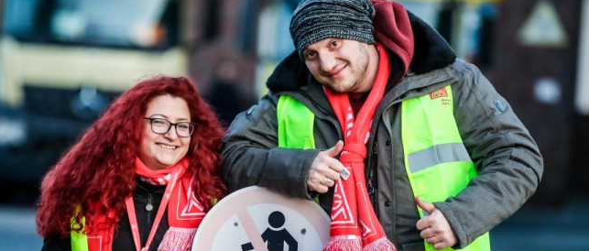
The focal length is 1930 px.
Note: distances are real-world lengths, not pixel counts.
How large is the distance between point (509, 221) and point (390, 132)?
1669cm

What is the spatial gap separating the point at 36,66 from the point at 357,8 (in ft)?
42.8

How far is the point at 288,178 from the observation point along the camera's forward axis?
643cm

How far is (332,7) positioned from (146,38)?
43.8 ft

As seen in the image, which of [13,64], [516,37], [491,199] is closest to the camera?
[491,199]

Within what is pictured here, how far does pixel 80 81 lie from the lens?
1942 centimetres

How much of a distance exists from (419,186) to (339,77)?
47 cm

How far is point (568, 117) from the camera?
2568 cm

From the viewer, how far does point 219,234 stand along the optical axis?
6.56 m

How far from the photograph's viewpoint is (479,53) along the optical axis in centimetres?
2058

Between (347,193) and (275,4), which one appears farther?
(275,4)

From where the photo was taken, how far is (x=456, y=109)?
6500mm

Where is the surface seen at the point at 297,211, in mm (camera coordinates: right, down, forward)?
(9, 294, 6621)

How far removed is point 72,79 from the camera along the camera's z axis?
63.7 ft

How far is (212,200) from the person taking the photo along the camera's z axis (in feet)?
22.2

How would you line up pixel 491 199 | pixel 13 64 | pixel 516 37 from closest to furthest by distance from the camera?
pixel 491 199, pixel 13 64, pixel 516 37

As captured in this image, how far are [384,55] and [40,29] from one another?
1313cm

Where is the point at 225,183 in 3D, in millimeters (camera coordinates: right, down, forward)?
(-246, 209, 6908)

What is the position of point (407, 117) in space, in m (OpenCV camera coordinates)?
(0.38, -0.03, 6.44)

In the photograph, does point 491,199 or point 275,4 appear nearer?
point 491,199

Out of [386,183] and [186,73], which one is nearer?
[386,183]

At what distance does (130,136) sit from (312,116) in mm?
645

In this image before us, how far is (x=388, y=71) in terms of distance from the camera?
6.64 meters
